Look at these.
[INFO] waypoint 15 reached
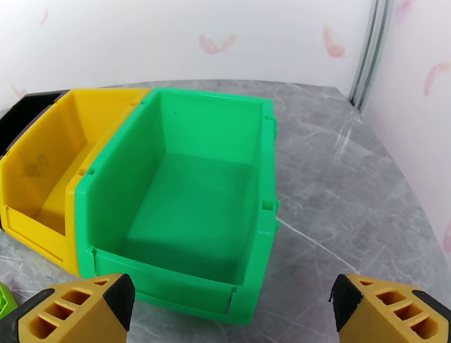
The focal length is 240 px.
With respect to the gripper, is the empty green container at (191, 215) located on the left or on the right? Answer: left
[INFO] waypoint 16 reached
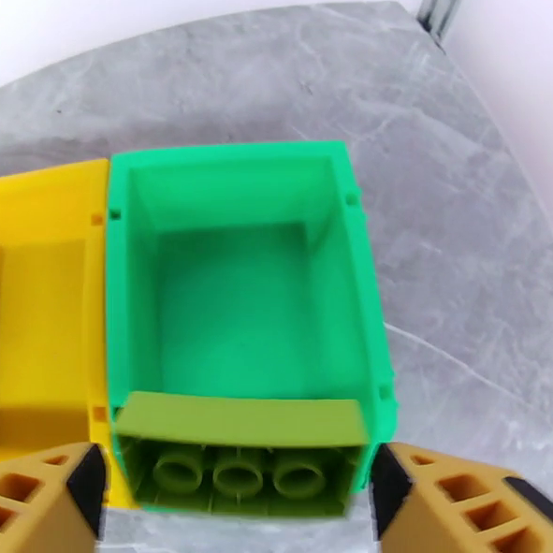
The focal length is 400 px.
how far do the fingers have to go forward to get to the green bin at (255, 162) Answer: 135mm
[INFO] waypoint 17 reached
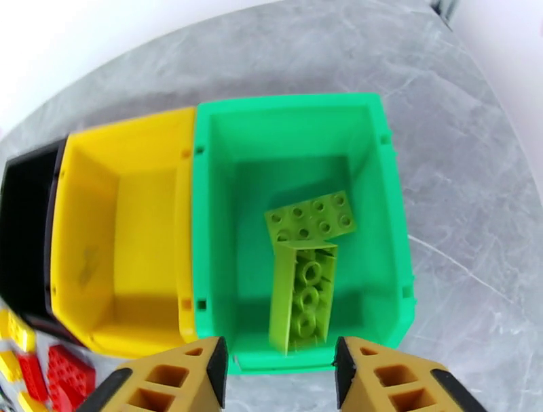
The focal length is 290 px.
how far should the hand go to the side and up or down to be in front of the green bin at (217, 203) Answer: left: 40mm and up: 7mm
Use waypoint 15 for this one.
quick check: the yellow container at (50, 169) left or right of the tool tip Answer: left
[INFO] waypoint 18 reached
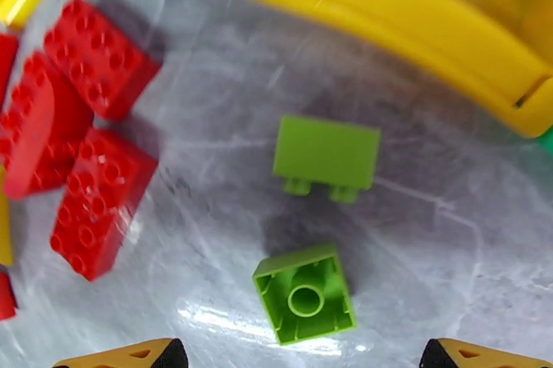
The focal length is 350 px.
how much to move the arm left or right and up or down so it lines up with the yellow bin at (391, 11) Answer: right: 26mm and up: 90mm
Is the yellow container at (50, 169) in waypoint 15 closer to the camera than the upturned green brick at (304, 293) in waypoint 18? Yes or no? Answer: no
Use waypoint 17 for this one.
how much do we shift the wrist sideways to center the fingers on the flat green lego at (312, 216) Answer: right: 23mm
